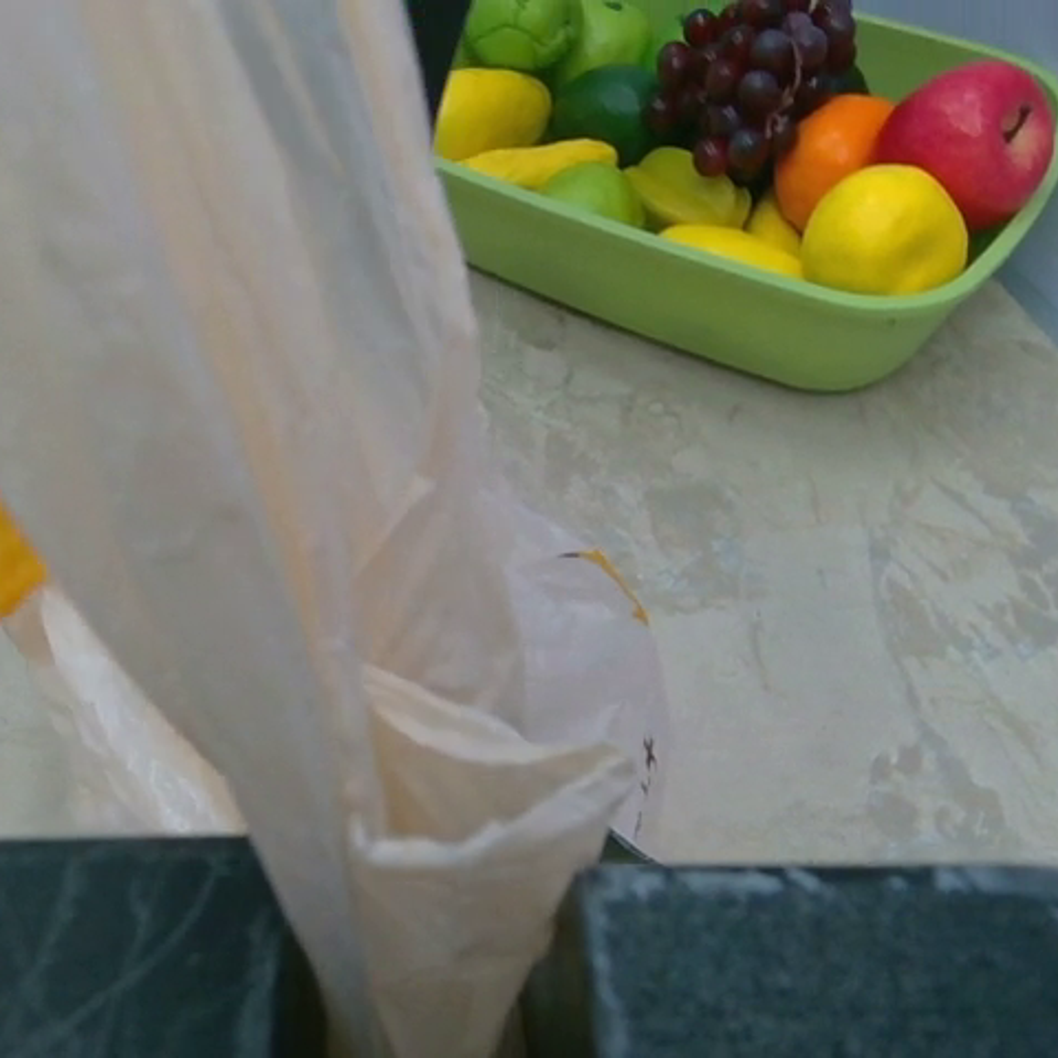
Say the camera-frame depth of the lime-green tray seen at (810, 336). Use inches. 17.9 in
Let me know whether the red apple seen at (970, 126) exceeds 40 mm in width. yes
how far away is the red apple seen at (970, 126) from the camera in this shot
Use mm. 435 mm
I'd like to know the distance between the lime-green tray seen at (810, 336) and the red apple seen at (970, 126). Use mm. 117 mm
